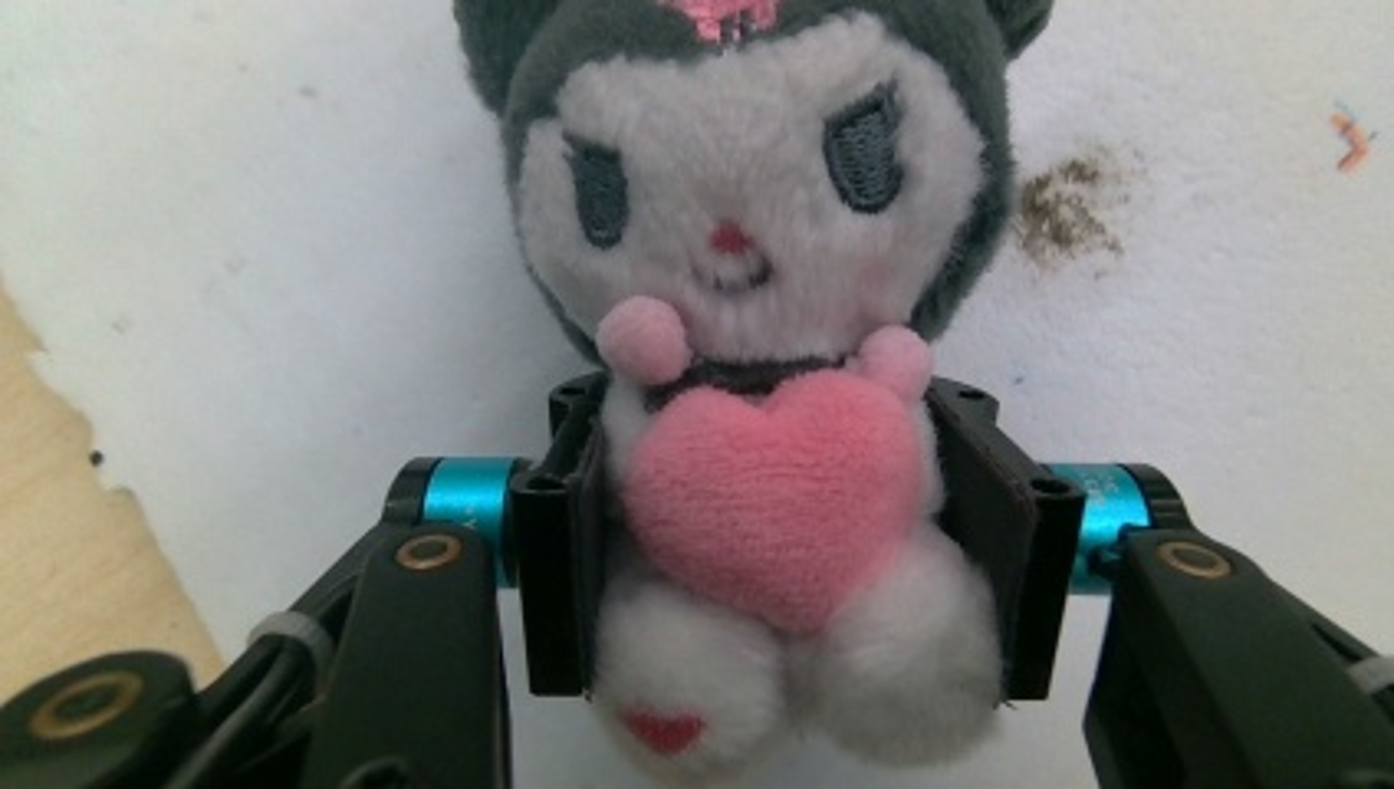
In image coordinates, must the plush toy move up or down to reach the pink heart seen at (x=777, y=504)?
down

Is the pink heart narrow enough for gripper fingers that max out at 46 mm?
yep

